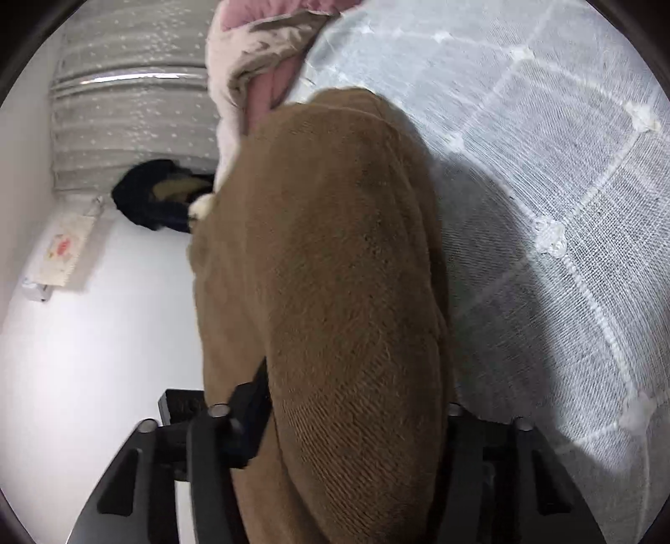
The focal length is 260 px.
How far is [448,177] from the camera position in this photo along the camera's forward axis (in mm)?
100

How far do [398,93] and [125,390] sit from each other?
1.838 meters

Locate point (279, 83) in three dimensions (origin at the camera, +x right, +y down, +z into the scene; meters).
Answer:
(-0.114, -0.421, 0.379)

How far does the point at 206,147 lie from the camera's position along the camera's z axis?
1.541 m

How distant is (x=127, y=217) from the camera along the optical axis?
1.625 meters

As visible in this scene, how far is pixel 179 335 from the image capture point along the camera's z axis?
1.436 meters

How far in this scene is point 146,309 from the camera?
4.668ft

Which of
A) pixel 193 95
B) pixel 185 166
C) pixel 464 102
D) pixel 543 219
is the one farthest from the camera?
pixel 185 166

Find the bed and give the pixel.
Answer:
(565, 167)

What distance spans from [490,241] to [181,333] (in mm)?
1756

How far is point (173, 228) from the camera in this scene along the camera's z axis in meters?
1.741

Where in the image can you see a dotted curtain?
(125, 117)

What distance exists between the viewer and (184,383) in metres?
1.307

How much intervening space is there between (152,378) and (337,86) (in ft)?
5.620

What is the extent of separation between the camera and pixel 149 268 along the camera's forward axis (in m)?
1.574

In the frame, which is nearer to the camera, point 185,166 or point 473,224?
point 473,224

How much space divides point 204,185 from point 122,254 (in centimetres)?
87.6

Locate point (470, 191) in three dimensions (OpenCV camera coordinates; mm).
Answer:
(55, -42, 90)

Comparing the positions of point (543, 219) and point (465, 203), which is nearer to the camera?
point (543, 219)
